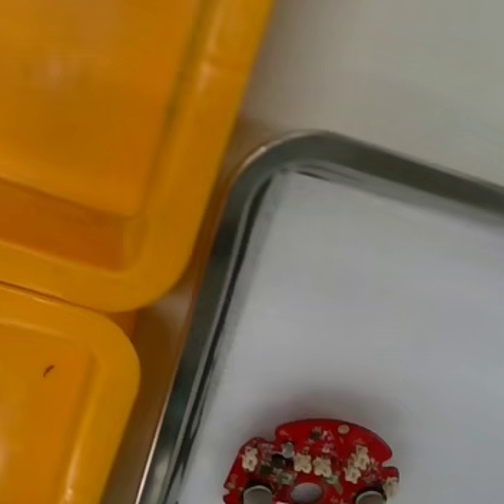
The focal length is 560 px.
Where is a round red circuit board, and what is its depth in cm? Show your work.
Position in the image: (307, 474)
Edges: (226, 478), (397, 478)
Apparent size = 397 - 226 = 171 px
True size ~ 9.3 cm
Depth = focal length * true size / apparent size = 560 * 9.3 / 171 = 30.5 cm
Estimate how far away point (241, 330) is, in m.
0.281
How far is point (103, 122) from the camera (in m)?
0.243
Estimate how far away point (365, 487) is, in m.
0.306
